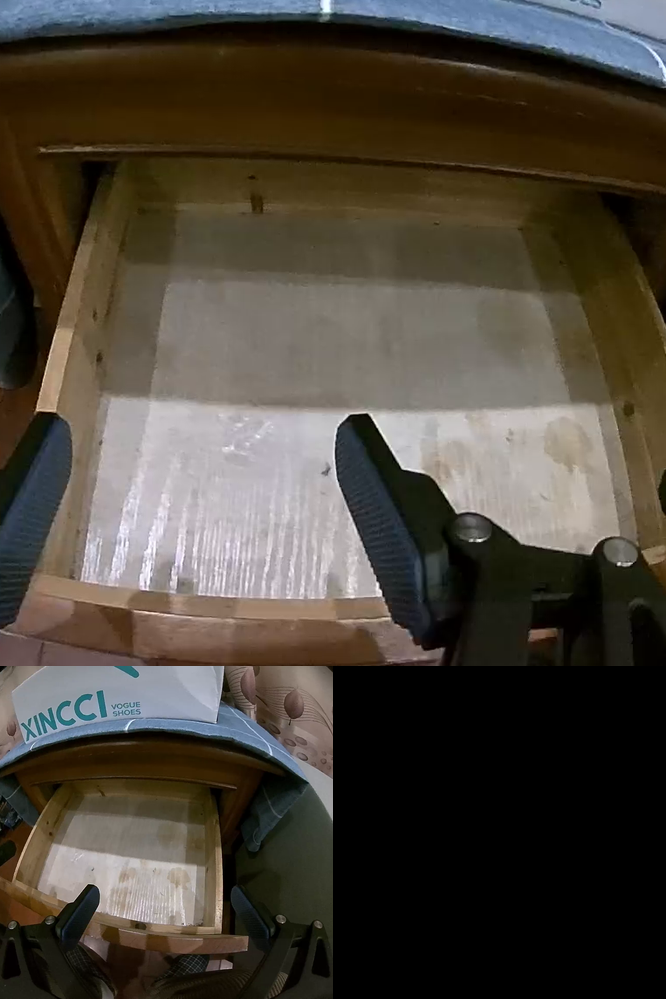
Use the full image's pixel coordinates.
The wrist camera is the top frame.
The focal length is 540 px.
more distant: the spot at pixel 375,125 or the spot at pixel 254,59	the spot at pixel 375,125
the spot at pixel 197,333–the spot at pixel 588,280 distance	289 millimeters
the spot at pixel 197,333 depth beyond the spot at pixel 390,153	100 millimeters
